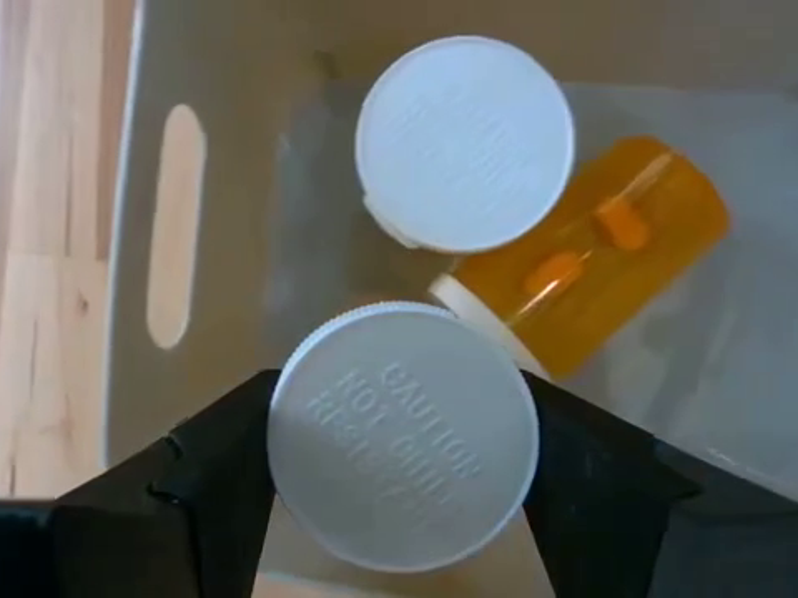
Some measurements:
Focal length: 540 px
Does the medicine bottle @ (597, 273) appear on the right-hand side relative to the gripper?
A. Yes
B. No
A
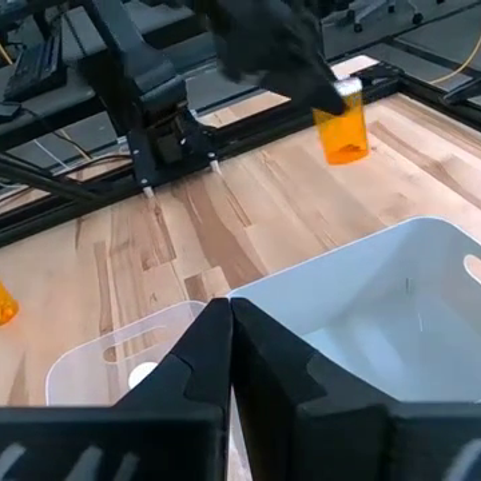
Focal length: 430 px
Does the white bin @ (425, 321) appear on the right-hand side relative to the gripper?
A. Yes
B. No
A
